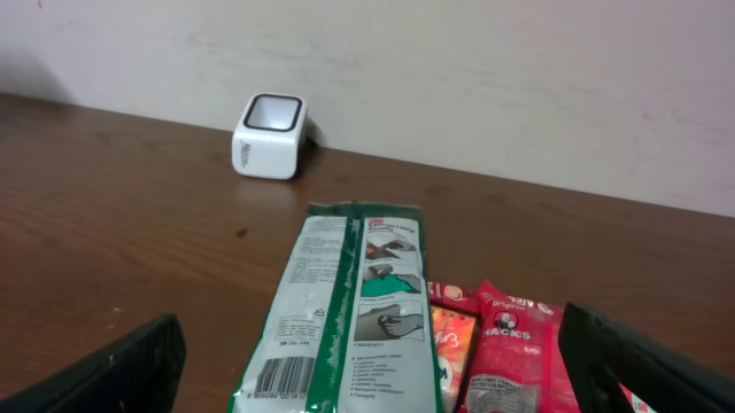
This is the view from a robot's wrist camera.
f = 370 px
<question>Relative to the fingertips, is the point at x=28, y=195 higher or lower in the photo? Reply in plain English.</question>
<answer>In the photo, the point at x=28, y=195 appears higher than the fingertips.</answer>
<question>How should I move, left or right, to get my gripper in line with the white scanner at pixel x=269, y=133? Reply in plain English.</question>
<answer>To reach the white scanner at pixel x=269, y=133, the hand has to go left.</answer>
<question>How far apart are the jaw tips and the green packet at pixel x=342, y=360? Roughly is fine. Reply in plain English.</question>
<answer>The distance from the fingertips to the green packet at pixel x=342, y=360 is 7 inches.</answer>
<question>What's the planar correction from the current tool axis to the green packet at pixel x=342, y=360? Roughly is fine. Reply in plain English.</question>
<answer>The in-plane displacement from the gripper axis to the green packet at pixel x=342, y=360 amounts to 1 inch left and 5 inches down.</answer>
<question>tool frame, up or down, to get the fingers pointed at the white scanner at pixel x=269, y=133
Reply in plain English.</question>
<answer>In the gripper's own frame, the vertical direction toward the white scanner at pixel x=269, y=133 is down.</answer>
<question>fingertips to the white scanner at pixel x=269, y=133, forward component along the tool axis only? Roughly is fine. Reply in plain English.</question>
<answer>The remaining forward travel before the fingers are even with the white scanner at pixel x=269, y=133 is 17 inches.</answer>
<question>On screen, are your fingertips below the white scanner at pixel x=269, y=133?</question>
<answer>Yes.</answer>
